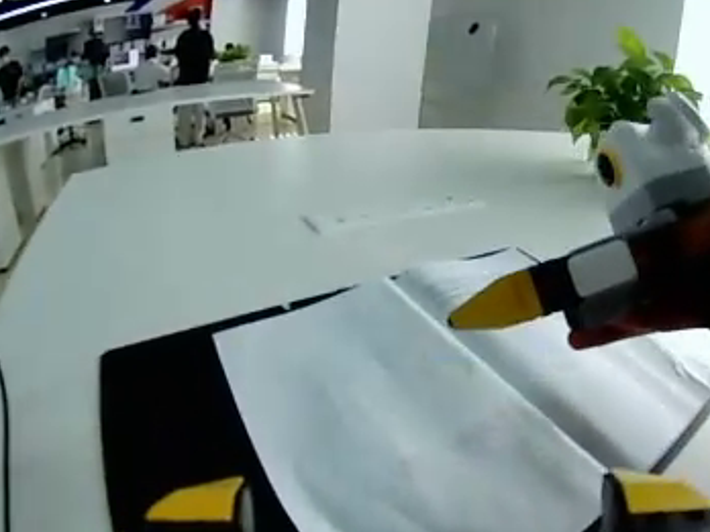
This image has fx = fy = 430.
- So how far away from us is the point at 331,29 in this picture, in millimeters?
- approx. 2560 millimeters
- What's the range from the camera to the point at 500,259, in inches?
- approx. 19.0 inches
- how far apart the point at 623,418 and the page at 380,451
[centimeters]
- approx. 17.9 centimeters
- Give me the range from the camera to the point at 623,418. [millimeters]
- approx. 254 millimeters
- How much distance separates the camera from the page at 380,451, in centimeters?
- approx. 25.5 centimeters
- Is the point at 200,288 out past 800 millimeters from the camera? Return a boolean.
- false
